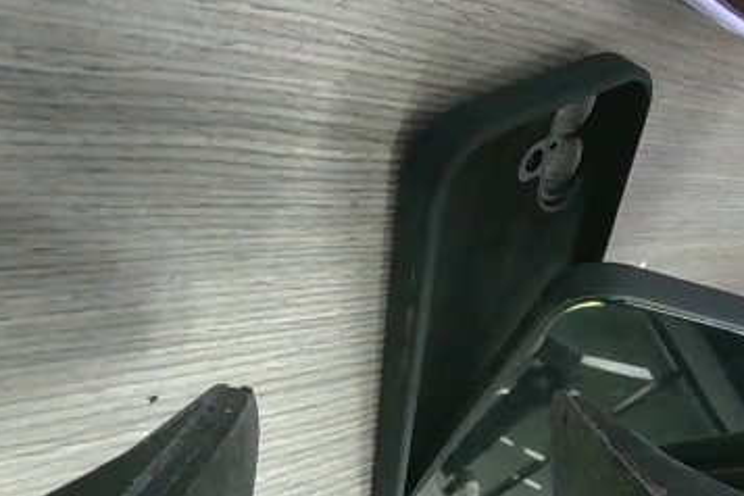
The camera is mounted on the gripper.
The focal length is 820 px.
Question: If I wanted my jaws lined up with the case @ (501, 213), how far would I slide sideways (centimeters)?
Answer: right 2.5

Question: What advance is still needed to bring the fingertips level with the phone @ (699, 369) (centimeters)? Digits only.
Answer: 1.0

Question: gripper pushed 9.7 cm where it points... still short of the case @ (501, 213)?
Answer: no

Question: To center the gripper on the phone @ (699, 369), go left or right?
Answer: right

